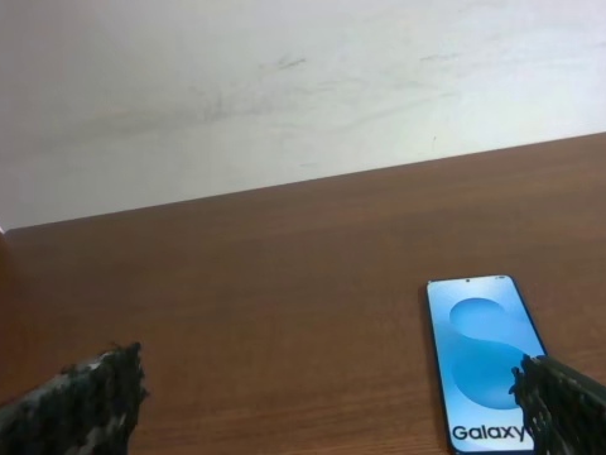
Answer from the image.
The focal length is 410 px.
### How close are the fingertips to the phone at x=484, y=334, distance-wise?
Roughly 248 millimeters.

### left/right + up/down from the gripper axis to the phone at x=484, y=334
112 millimeters to the right and 138 millimeters down.

